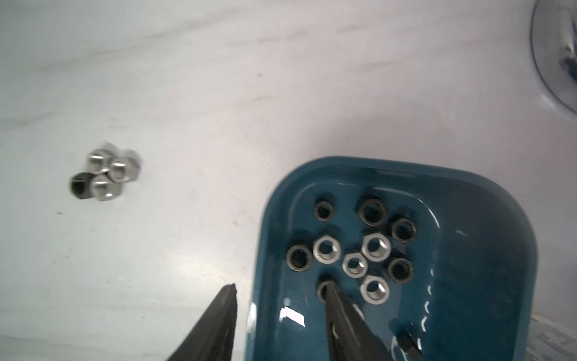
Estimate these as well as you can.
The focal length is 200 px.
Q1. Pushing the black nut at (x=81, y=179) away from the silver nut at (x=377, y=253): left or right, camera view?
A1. left

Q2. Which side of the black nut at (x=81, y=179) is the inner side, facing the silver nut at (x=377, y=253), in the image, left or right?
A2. right

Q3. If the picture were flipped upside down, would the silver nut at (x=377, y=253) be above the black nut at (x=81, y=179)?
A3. yes

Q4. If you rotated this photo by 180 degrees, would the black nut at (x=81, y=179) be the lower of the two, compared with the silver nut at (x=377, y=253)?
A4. yes

